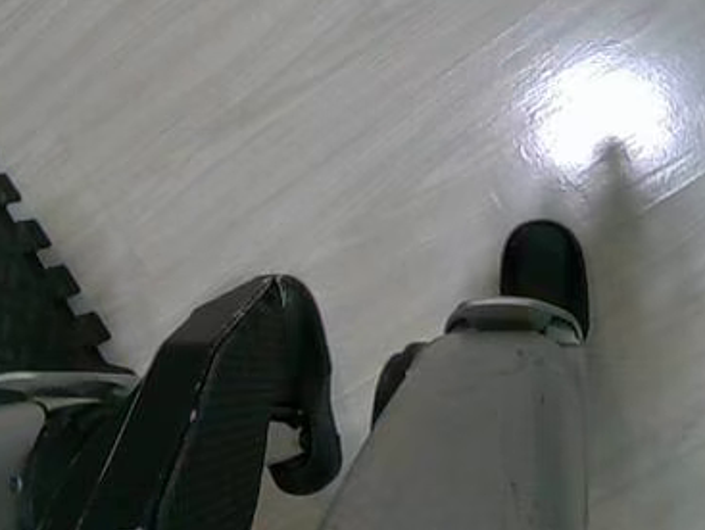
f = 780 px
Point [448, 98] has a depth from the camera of 0.63 m.
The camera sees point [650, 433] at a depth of 0.61 m.
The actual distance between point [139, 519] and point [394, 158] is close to 0.59 m.
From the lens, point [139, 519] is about 0.07 m away.
